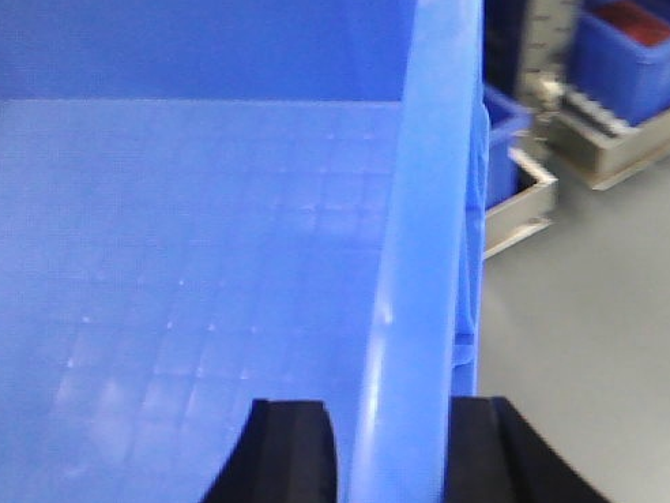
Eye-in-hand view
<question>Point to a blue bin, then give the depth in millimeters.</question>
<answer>(183, 225), 338 mm</answer>
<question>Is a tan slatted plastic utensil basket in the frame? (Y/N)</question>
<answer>N</answer>
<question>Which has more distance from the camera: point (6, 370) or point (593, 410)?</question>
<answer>point (593, 410)</answer>
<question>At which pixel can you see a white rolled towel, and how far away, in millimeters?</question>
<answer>no white rolled towel in this image</answer>
